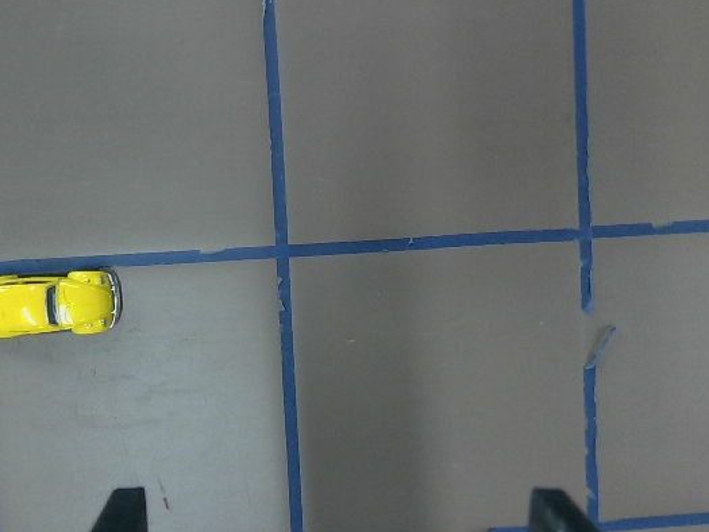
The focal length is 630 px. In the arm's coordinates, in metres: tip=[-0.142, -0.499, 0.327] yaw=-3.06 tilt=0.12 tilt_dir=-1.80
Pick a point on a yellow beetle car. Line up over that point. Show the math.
Yellow beetle car: at (81, 303)
Going straight down, the gripper lands at: (289, 351)
Gap right in the picture ≈ -0.153 m
Gap up in the picture ≈ 0.043 m
Picture right, in the arm's axes = (cos(yaw), sin(yaw)) = (cos(-3.06), sin(-3.06)) = (-0.997, -0.082)
Picture up, in the arm's axes = (-sin(yaw), cos(yaw)) = (0.082, -0.997)
Move = gap right · picture right + gap up · picture up = -0.153 · (-0.997, -0.082) + 0.043 · (0.082, -0.997) = (0.156, -0.030) m
Target = tip + move = (-0.142, -0.499) + (0.156, -0.030) = (0.014, -0.529) m
Length of the move = √(0.156² + (-0.030)²) = 0.159 m
Lined up before moving (within 0.02 m)? 0.159 ≥ 0.02, so no
